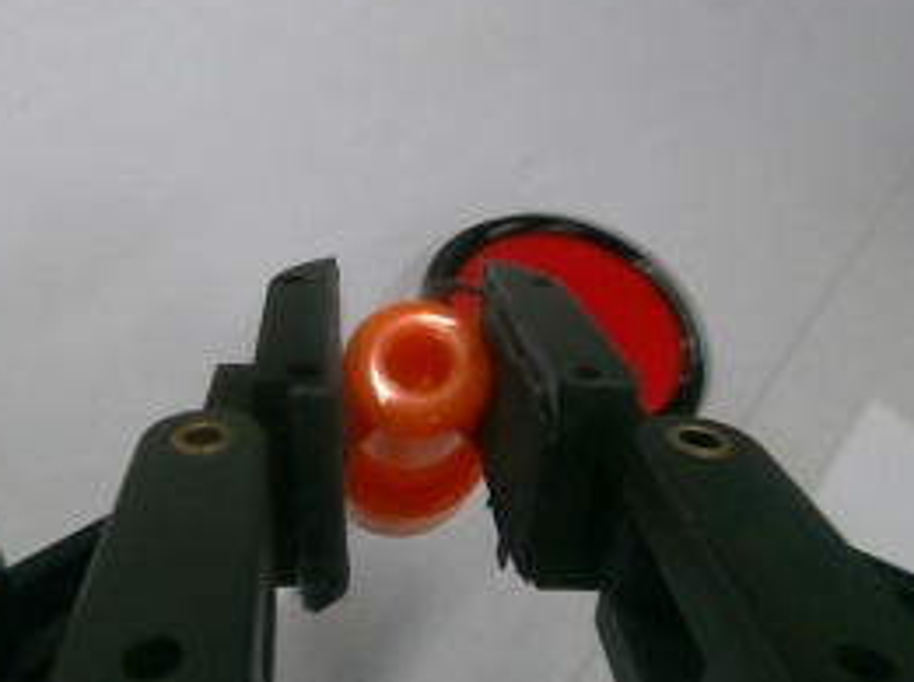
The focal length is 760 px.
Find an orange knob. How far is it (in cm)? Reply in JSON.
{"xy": [414, 365], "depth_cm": 10.6}
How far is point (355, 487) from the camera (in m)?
0.108
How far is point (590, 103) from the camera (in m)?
0.235
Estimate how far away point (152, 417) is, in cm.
16.0
